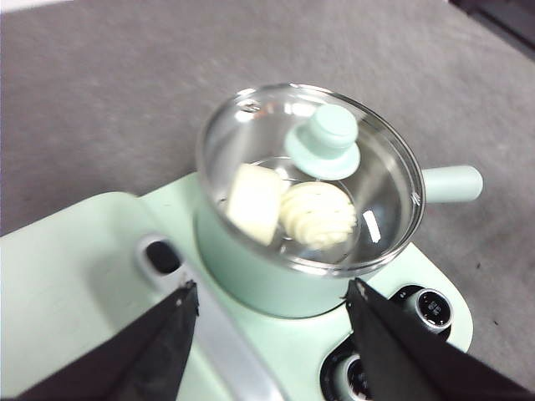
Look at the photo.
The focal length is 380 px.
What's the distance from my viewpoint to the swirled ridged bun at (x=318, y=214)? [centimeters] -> 27.0
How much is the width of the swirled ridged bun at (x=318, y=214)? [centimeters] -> 5.7
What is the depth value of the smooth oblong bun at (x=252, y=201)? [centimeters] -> 26.1
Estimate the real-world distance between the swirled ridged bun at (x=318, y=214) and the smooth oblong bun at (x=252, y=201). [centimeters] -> 4.8
